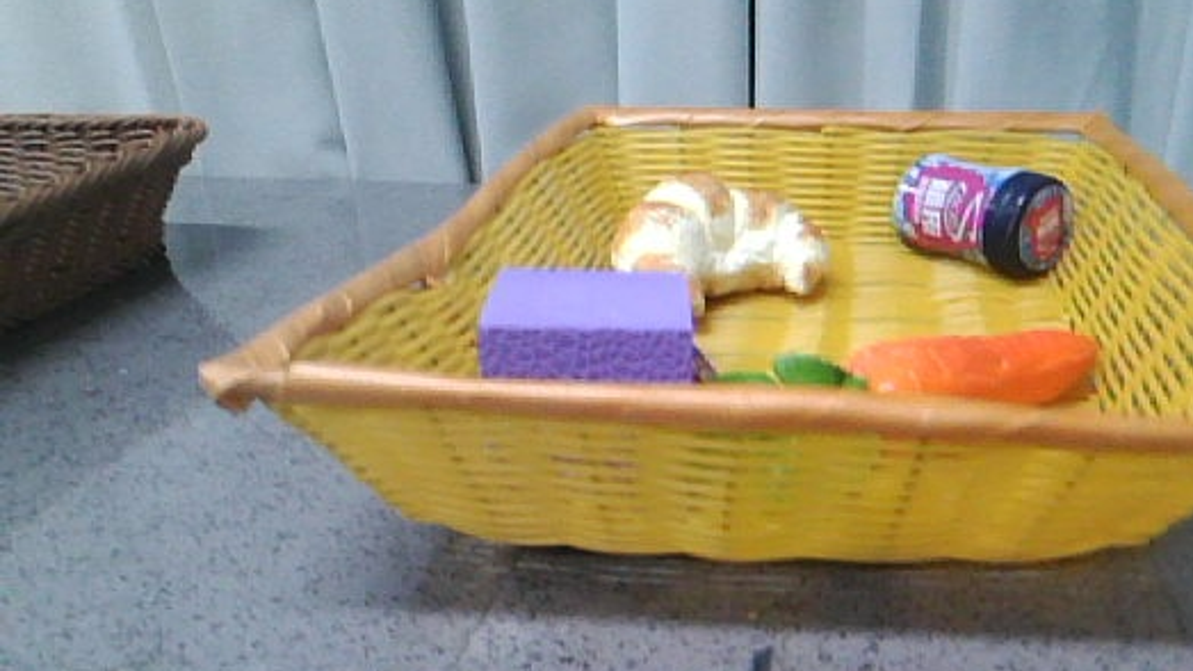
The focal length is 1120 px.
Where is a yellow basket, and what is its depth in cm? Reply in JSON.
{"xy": [708, 471], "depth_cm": 28.2}
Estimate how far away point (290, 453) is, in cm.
41.3
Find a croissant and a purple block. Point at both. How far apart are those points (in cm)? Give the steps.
Croissant: at (737, 238), depth: about 51.6 cm
Purple block: at (555, 322), depth: about 31.3 cm
Offset in the image plane: about 8.5 cm
Depth offset = 51.6 - 31.3 = 20.3 cm
Distance = sqrt(offset in the image plane^2 + depth offset^2) = sqrt(8.5^2 + 20.3^2) = 22.0 cm
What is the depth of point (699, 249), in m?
0.504
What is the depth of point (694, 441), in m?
0.273
